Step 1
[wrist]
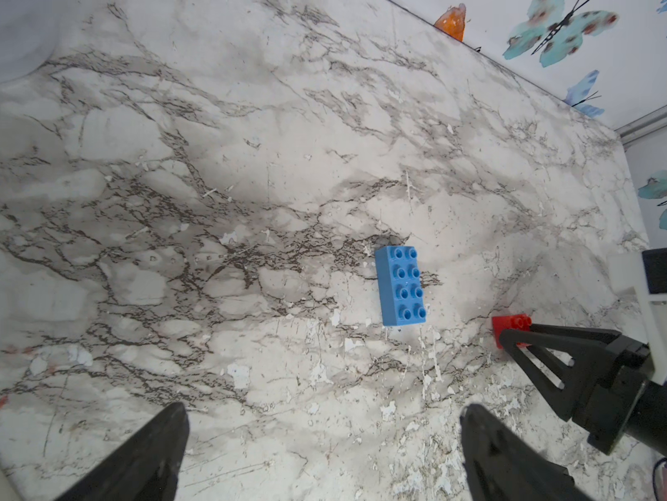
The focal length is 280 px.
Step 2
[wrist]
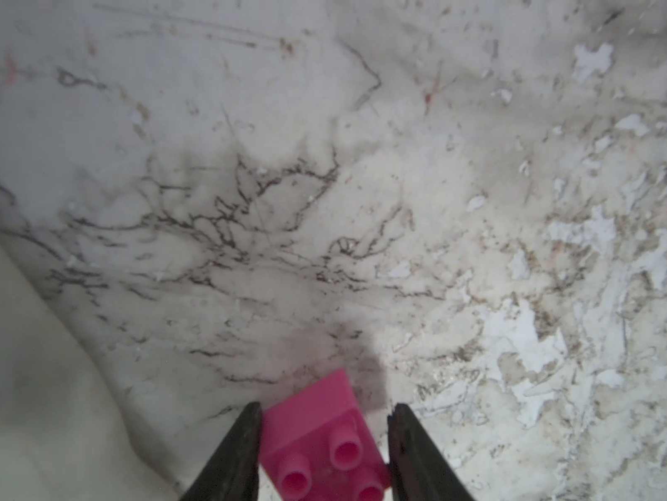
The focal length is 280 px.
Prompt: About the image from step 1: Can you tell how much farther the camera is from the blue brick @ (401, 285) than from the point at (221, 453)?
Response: Looks like 0.068 meters.

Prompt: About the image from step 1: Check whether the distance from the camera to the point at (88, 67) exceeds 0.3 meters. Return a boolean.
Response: False

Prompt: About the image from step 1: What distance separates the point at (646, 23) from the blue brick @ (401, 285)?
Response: Looks like 0.560 meters.

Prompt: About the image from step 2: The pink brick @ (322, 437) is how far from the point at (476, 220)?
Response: Around 0.083 meters.

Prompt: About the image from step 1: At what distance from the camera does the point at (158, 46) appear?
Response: Roughly 0.212 meters.

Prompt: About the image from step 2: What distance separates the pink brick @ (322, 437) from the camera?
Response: Estimated at 0.080 meters.

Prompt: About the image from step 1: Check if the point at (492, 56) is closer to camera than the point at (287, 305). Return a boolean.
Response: False

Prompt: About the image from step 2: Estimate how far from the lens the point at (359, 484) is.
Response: The camera is 0.081 meters from the point at (359, 484).

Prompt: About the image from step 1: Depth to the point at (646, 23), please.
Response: 0.436 meters from the camera.

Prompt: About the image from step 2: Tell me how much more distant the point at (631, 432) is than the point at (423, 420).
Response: The point at (631, 432) is 0.023 meters farther back.

